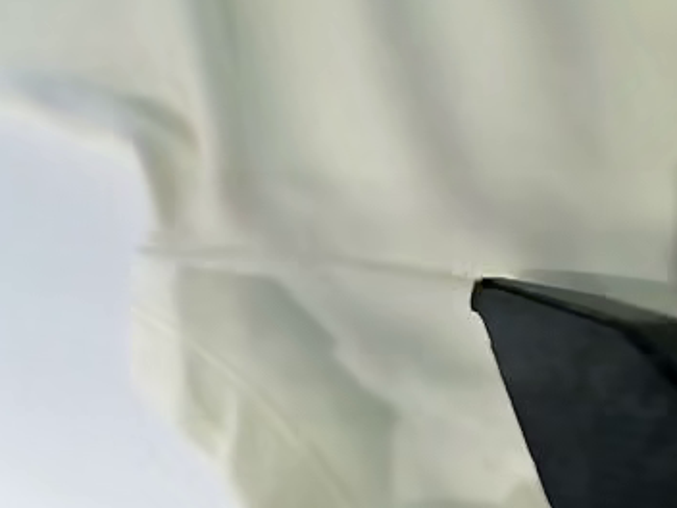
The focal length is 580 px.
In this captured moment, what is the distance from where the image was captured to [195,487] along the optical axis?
146 millimetres

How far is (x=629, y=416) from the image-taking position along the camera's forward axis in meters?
0.070

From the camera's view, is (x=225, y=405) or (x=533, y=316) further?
(x=225, y=405)

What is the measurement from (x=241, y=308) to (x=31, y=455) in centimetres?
9.0

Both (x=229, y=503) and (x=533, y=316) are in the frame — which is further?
(x=229, y=503)

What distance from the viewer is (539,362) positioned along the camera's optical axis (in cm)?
8.8

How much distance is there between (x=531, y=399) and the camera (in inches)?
3.51

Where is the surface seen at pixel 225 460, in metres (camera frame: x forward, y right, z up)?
(0.144, -0.029, -0.053)

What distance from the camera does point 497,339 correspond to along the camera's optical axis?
0.321 ft

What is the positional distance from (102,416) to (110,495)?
23 mm

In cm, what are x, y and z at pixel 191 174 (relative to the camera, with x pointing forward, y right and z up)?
(17.8, -4.6, 2.5)

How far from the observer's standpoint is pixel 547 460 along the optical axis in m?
0.085

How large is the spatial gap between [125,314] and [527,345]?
12.5 cm

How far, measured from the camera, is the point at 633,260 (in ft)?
0.410

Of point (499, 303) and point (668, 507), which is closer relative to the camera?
point (668, 507)

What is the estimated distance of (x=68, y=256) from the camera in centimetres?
19.2

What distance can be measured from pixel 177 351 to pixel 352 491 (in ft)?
0.202

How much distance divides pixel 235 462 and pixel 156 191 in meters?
0.089

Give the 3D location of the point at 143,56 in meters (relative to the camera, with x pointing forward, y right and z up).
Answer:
(0.203, -0.069, 0.070)

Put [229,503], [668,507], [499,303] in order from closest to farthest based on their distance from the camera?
1. [668,507]
2. [499,303]
3. [229,503]

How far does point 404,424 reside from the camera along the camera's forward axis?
0.132 meters

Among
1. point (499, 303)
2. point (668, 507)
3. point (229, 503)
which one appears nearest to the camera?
point (668, 507)
